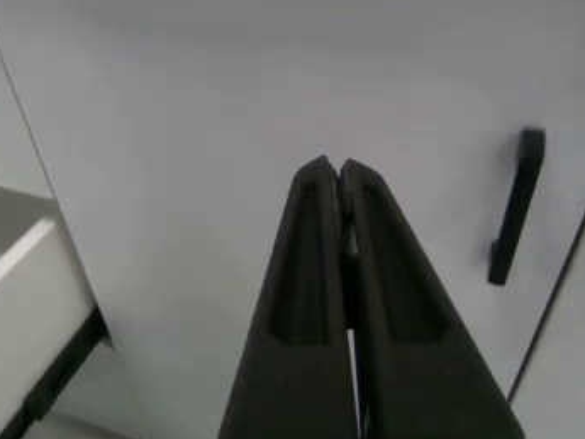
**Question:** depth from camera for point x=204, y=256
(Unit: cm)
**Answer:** 45.2 cm from the camera.

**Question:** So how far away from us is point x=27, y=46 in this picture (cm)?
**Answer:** It's roughly 36.4 cm from the lens.

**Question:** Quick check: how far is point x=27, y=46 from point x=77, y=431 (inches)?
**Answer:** It's about 25.6 in.

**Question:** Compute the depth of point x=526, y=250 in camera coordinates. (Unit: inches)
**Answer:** That's 13.5 in.

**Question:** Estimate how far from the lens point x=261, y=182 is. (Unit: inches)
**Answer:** Looks like 14.7 in.

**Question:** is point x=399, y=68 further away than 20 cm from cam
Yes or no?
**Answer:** Yes

